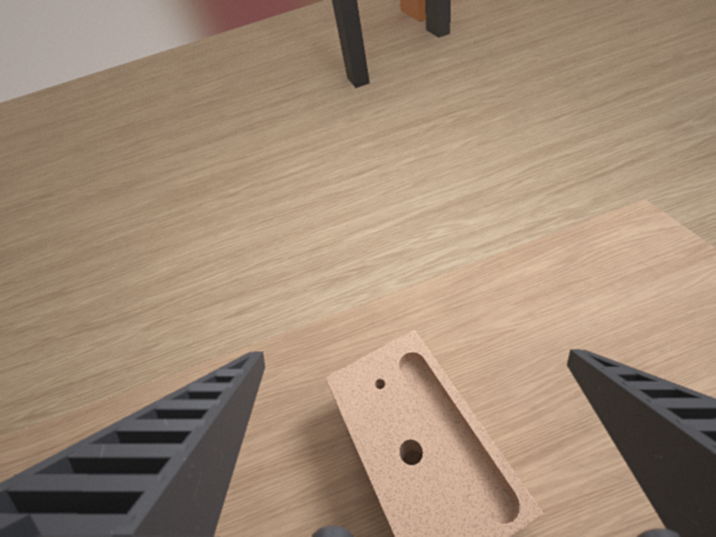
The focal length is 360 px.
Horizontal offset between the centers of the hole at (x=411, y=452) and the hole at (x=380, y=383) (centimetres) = 5.4
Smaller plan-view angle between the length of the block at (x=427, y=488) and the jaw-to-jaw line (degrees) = 64
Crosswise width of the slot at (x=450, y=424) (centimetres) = 2.2
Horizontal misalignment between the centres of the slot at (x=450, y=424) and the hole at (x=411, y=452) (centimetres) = 3.4
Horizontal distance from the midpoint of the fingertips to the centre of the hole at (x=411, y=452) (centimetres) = 1.9
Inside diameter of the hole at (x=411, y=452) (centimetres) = 1.7
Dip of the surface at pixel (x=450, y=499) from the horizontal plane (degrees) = 0
